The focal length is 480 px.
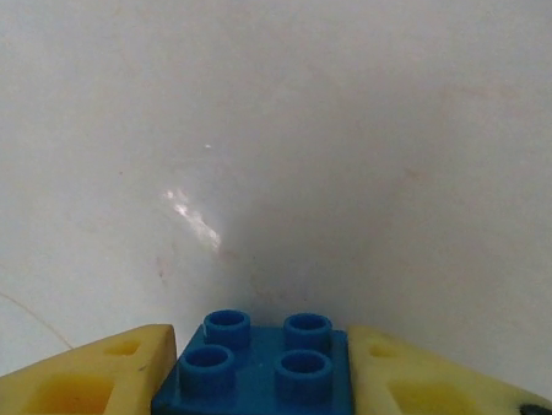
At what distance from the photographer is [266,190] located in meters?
0.107

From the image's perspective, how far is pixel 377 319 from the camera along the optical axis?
0.351ft

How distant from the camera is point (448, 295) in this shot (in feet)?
0.337

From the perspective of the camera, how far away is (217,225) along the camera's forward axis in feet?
0.364

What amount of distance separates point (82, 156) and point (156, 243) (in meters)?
0.028

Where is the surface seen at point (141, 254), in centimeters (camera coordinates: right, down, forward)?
(-3.3, 1.1, 11.6)

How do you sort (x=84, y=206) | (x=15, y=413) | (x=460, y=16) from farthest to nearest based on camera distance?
(x=84, y=206)
(x=460, y=16)
(x=15, y=413)

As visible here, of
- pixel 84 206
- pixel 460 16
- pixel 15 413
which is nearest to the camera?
pixel 15 413

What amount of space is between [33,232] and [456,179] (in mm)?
103

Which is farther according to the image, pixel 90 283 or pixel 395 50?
pixel 90 283

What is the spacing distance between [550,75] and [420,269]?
4.5 cm

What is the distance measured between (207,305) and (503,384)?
6.5 centimetres

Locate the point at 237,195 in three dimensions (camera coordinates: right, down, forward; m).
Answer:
(-0.009, -0.003, 0.109)

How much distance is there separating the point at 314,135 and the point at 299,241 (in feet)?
0.077

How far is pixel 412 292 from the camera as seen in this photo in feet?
0.342

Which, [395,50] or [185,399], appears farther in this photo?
[395,50]

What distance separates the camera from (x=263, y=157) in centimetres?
10.6

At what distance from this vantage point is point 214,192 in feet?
0.360

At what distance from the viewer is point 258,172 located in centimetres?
10.7

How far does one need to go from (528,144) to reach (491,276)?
0.089ft

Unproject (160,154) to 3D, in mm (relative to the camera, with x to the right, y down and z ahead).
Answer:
(-27, -13, 111)

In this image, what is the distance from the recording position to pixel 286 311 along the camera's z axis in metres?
0.111
